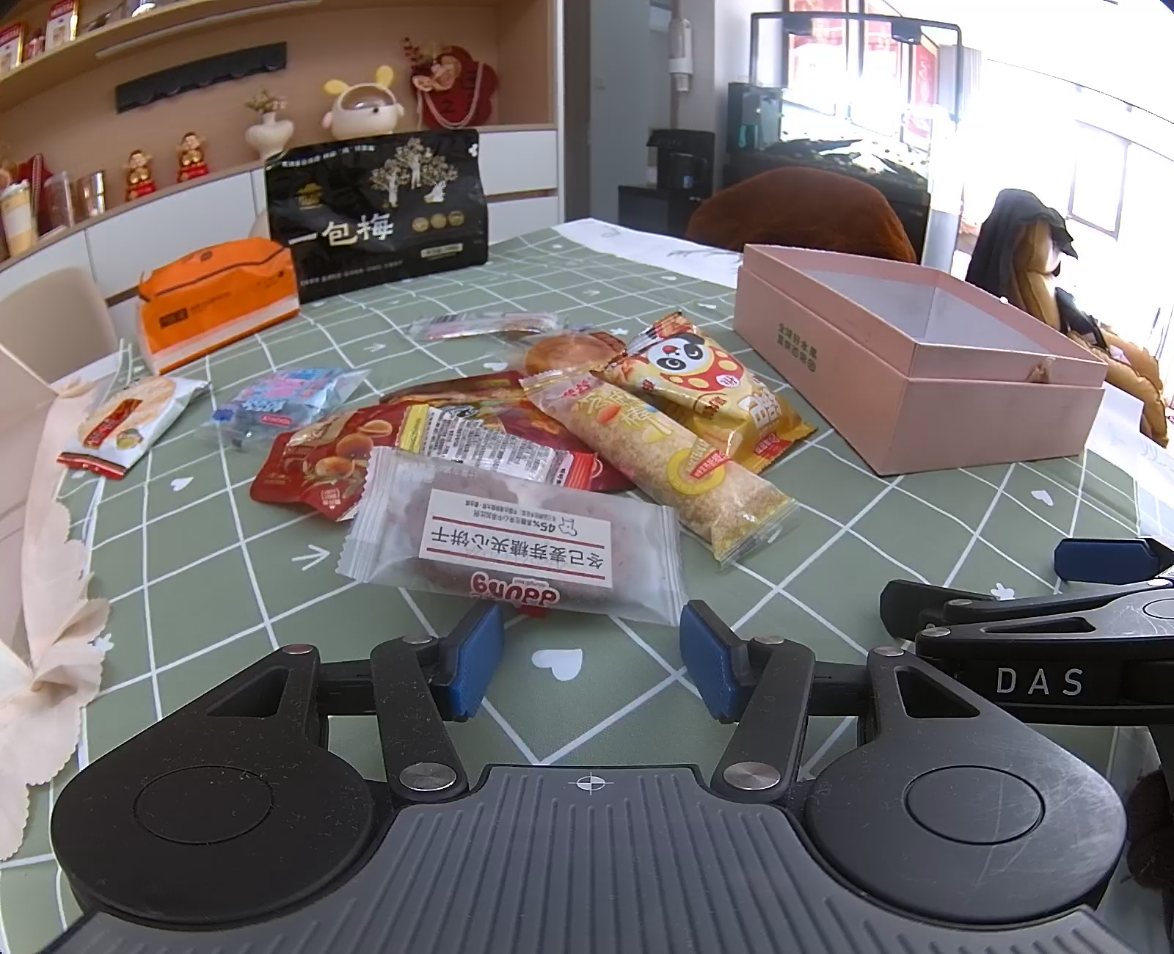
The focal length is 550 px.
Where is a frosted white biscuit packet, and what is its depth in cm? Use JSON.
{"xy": [514, 540], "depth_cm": 16.2}
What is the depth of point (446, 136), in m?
0.493
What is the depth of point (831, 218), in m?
0.914
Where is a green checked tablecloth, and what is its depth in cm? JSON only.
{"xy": [221, 588], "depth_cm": 17.4}
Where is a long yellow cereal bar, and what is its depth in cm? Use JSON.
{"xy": [654, 463], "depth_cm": 21.2}
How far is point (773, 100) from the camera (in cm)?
190.1
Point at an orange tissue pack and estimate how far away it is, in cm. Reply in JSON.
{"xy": [217, 301], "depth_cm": 37.4}
